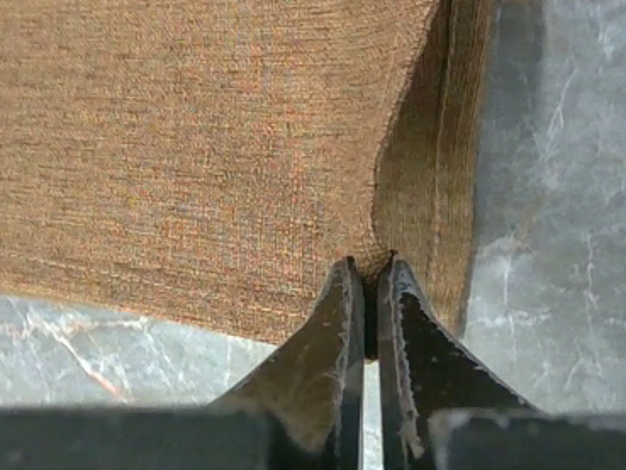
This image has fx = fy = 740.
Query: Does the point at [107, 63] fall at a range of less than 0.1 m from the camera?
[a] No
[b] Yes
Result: [a] No
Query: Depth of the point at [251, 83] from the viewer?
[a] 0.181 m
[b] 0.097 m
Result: [a] 0.181 m
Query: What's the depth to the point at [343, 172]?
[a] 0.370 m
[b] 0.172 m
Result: [b] 0.172 m
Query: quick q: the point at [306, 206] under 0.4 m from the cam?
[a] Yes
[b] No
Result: [a] Yes
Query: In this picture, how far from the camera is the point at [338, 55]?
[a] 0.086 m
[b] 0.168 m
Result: [b] 0.168 m
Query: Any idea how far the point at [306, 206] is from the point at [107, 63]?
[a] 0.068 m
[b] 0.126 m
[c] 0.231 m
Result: [a] 0.068 m
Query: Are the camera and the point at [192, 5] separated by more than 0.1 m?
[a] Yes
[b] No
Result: [a] Yes
